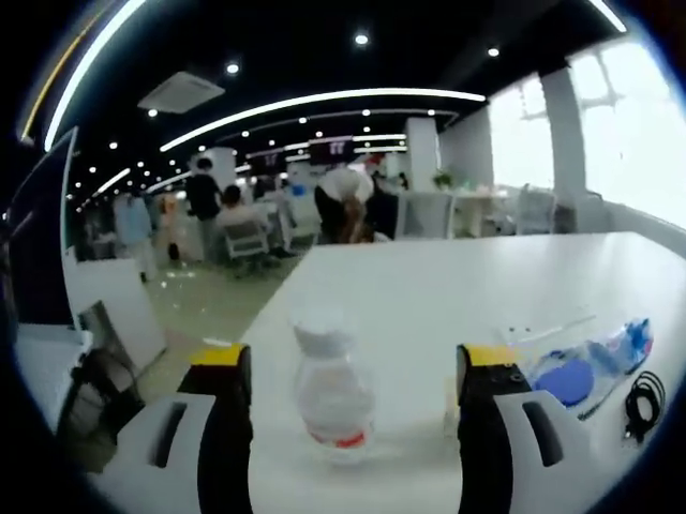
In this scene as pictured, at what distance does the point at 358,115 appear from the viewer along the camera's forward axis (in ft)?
15.20

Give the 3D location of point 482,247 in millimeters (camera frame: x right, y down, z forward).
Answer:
(459, -10, 706)

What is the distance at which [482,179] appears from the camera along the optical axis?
13.382 ft

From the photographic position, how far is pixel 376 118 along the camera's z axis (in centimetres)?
479.3

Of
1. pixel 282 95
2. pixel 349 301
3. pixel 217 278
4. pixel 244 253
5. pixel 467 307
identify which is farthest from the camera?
pixel 282 95

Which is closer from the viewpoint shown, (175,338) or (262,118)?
(175,338)

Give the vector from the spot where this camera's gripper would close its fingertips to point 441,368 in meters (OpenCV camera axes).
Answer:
(0.122, 0.108, 0.134)

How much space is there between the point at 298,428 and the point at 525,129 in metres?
4.07

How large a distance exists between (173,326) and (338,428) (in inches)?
97.32

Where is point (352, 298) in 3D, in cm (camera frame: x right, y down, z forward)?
(0.0, 10.1, 47.7)

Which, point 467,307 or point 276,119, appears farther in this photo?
point 276,119

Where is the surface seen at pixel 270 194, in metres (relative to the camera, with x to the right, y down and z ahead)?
(-1.135, -0.786, 2.968)

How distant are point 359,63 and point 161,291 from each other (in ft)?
14.74

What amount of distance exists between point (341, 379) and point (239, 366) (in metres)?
0.06

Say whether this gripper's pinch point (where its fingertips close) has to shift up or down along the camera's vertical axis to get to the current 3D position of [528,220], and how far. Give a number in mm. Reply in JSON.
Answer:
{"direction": "up", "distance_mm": 371}

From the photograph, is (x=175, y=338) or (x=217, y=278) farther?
(x=217, y=278)

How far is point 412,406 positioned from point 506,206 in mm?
2960

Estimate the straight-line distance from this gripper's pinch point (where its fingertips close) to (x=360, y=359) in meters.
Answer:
0.20

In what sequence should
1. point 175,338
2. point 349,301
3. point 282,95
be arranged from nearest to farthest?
point 349,301 < point 175,338 < point 282,95

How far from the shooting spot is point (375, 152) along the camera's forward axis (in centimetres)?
504.8

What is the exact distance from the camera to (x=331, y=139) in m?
2.69

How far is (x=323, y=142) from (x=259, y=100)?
189.2 cm

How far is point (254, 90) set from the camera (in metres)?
2.85

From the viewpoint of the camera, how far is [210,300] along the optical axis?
2225 millimetres

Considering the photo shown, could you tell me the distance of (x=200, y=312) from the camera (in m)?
1.96

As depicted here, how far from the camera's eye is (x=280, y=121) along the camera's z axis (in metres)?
4.44

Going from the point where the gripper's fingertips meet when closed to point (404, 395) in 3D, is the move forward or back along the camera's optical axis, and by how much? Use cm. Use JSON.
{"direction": "forward", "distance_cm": 10.3}
